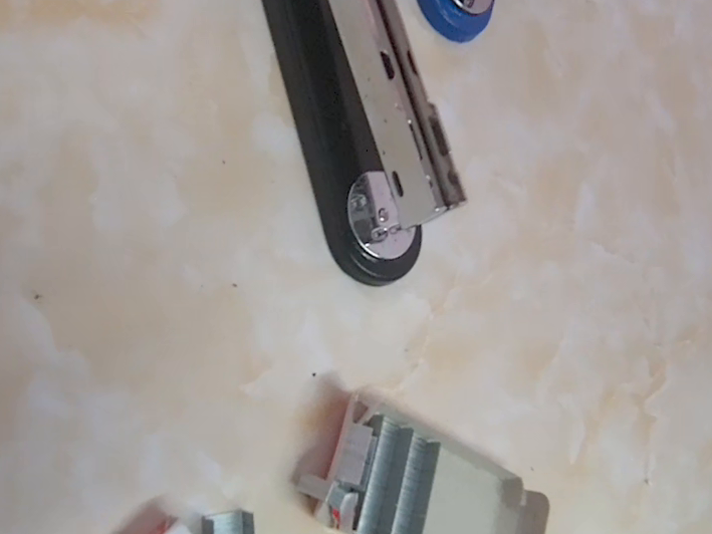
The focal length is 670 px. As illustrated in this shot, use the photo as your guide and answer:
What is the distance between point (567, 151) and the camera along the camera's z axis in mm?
310

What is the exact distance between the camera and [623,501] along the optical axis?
288 mm

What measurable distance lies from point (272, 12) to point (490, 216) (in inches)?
4.37

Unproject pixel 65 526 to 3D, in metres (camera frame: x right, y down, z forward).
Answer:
(-0.074, 0.062, 0.166)

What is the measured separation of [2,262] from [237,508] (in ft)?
0.295

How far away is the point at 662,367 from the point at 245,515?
0.719ft

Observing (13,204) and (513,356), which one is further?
(513,356)

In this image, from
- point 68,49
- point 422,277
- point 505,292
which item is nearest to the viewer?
point 68,49

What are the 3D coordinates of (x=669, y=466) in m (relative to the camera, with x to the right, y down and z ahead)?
(0.142, 0.086, 0.310)

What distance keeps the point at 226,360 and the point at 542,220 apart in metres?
0.156

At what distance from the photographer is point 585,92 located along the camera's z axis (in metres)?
0.324

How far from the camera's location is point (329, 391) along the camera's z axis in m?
0.217

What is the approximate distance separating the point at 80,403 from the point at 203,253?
53mm

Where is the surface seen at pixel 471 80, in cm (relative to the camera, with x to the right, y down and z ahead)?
(4.6, -7.0, 28.1)

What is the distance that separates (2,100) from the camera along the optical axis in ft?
0.580

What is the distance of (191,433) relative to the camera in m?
0.189

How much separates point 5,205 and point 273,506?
10.8 centimetres

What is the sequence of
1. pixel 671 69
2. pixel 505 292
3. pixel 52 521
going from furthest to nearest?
pixel 671 69, pixel 505 292, pixel 52 521

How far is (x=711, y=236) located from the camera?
36.5 centimetres

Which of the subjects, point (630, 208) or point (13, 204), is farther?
point (630, 208)

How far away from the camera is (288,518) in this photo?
201mm

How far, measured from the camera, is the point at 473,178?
0.272 metres
